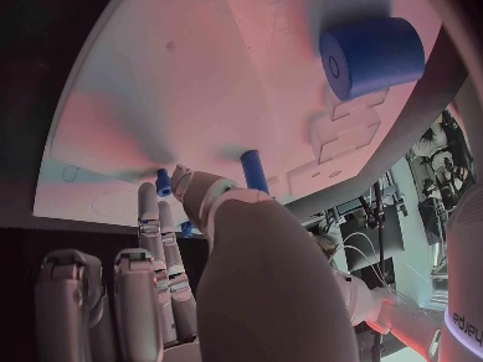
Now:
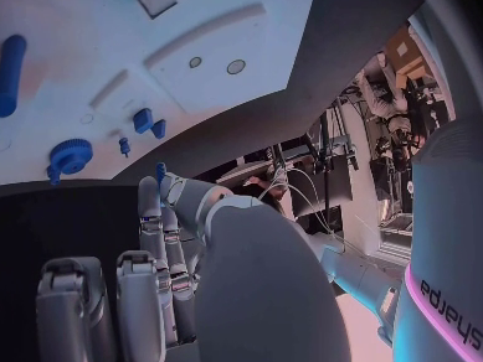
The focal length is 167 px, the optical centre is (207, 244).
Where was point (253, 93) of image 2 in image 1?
[336, 182]
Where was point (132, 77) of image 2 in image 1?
[278, 179]
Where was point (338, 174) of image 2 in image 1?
[389, 225]
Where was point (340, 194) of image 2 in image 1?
[392, 244]
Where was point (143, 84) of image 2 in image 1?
[281, 183]
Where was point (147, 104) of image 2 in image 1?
[276, 193]
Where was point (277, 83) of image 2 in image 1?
[352, 173]
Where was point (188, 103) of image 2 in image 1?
[296, 192]
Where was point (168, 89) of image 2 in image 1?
[292, 186]
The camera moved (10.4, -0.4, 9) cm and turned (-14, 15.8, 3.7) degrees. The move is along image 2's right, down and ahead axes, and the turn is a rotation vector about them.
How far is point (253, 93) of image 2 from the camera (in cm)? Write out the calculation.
Match in image 1: (336, 182)
Lens distortion: too large to triangulate
Depth ≈ 20.9 cm
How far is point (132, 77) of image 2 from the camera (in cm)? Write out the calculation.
Match in image 1: (278, 179)
Lens distortion: too large to triangulate
Depth ≈ 11.7 cm
